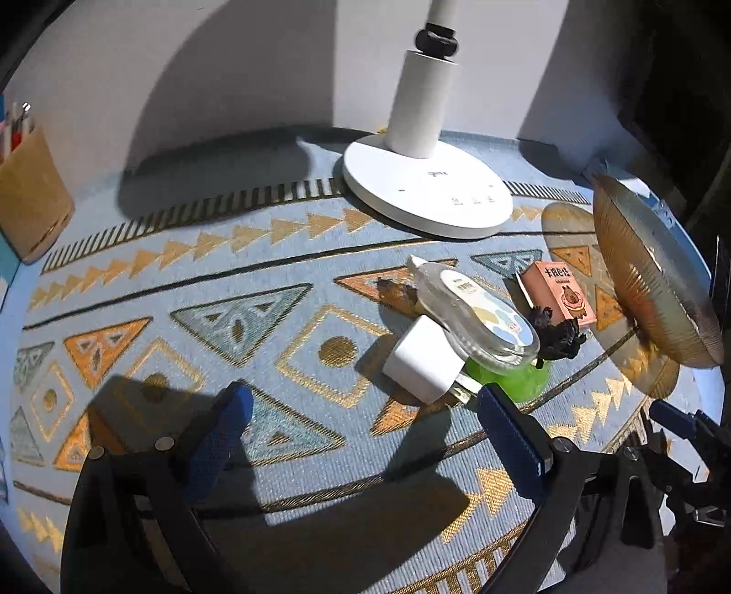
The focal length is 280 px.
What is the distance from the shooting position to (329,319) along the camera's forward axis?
14.7cm

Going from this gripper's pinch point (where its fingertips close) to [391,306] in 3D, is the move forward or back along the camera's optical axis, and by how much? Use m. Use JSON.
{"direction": "forward", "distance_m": 0.026}

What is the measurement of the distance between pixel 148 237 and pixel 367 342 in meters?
0.180

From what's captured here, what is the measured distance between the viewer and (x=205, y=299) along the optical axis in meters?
0.143

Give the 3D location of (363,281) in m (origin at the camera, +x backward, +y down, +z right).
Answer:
(-0.164, -0.013, 0.001)

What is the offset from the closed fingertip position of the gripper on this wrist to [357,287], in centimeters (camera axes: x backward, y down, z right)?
(-3.0, -4.5, -0.3)

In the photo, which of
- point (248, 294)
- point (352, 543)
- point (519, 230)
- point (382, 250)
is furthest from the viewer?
point (519, 230)

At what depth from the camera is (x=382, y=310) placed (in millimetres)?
154

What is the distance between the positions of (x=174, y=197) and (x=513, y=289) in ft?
0.923

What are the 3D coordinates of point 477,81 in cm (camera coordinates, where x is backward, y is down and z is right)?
(-23.2, -26.5, 13.7)

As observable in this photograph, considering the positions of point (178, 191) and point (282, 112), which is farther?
point (282, 112)

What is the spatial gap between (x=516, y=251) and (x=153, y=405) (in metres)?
0.268

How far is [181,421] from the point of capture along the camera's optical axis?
105 millimetres

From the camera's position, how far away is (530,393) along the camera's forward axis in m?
0.118

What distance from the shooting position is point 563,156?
0.353 metres

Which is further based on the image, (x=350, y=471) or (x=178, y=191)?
(x=178, y=191)

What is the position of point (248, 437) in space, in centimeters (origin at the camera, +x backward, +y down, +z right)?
(-10.7, 5.9, -5.1)

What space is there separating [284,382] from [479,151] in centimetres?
35.0

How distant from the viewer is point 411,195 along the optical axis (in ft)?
0.633

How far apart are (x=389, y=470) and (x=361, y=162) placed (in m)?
0.216

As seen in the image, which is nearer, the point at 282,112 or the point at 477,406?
the point at 477,406

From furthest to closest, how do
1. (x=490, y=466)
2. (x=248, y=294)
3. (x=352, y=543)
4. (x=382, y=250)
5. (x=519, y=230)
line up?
(x=519, y=230) → (x=382, y=250) → (x=248, y=294) → (x=490, y=466) → (x=352, y=543)

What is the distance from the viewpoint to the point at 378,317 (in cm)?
15.2

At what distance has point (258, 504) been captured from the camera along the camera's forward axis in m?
0.091

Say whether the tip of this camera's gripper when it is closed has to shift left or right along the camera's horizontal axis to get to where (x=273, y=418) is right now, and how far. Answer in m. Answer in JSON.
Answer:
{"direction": "left", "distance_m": 0.040}

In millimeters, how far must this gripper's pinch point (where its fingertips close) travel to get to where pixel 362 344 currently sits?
18

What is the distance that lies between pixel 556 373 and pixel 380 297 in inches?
4.89
